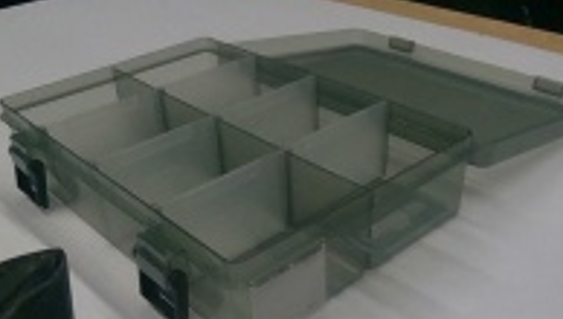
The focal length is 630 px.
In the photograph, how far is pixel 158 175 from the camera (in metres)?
0.28

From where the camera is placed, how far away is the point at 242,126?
308 mm

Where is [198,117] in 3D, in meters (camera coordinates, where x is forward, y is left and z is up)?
(0.309, 0.039, 0.019)

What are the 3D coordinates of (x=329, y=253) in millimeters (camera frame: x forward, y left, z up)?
(227, -17, -34)

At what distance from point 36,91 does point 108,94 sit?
40mm

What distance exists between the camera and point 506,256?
0.26m

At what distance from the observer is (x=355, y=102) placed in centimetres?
31.4

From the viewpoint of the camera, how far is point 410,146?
296 mm

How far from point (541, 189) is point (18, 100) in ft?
0.87

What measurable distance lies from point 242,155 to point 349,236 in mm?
82

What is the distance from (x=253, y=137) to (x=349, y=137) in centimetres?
4.4

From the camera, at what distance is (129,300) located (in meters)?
0.25

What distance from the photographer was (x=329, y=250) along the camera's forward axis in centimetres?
22.5

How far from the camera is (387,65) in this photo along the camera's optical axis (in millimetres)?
439

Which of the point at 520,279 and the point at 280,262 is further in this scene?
the point at 520,279

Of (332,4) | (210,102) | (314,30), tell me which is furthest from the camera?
(332,4)

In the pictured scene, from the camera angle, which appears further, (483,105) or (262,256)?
(483,105)

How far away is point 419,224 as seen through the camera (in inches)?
10.20

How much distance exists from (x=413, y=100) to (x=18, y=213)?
0.753 feet

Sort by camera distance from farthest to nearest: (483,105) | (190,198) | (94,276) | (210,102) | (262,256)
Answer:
(483,105) → (210,102) → (94,276) → (190,198) → (262,256)

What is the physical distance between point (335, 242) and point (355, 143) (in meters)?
0.08

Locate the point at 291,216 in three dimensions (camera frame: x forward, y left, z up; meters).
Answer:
(0.275, -0.005, -0.025)

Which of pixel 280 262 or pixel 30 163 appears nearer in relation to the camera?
pixel 280 262
